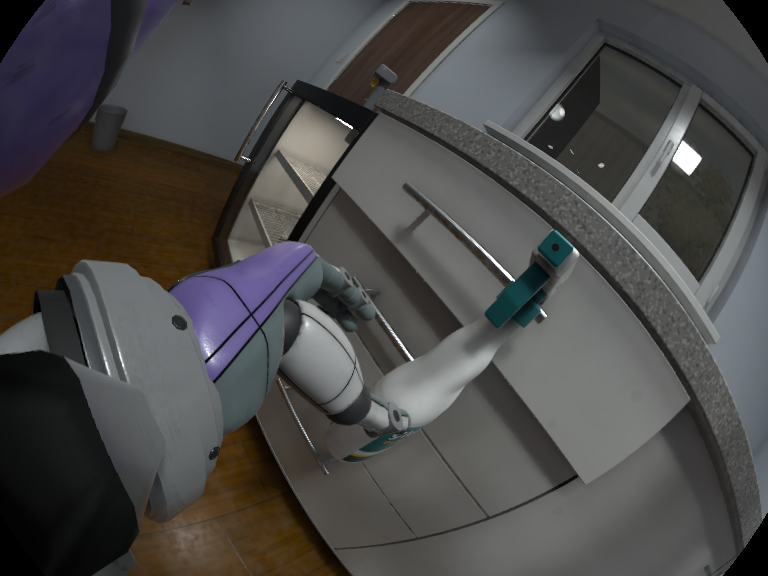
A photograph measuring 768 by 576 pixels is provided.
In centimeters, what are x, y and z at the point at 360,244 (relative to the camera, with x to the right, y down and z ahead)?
(-3.7, -6.8, 41.7)

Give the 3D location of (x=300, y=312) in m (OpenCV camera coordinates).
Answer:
(-0.029, 0.009, 0.091)

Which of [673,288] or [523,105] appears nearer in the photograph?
[673,288]

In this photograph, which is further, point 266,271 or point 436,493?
point 436,493

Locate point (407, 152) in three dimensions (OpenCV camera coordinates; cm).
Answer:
(3.2, -18.6, 33.6)

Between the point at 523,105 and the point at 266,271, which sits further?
the point at 523,105

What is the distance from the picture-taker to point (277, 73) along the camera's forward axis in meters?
1.528

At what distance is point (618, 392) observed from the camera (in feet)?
0.556

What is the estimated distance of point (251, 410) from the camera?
0.204 feet

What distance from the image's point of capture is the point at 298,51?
4.790 ft

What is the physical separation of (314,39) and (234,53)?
64.4 centimetres

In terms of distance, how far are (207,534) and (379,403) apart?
0.724m

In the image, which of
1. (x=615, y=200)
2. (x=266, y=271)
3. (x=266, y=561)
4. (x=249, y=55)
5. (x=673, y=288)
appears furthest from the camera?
(x=249, y=55)

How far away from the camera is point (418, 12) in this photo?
1124mm

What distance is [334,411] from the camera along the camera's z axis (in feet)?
0.320

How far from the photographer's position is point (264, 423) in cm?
57.0

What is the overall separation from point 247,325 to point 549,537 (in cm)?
42.5

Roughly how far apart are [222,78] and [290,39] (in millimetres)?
600

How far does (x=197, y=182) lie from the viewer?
1.444 metres

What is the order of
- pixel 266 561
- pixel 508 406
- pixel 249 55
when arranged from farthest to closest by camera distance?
pixel 249 55 → pixel 266 561 → pixel 508 406

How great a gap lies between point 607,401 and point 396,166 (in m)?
0.378

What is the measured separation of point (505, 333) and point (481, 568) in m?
0.408

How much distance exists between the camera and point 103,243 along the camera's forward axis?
2.132ft
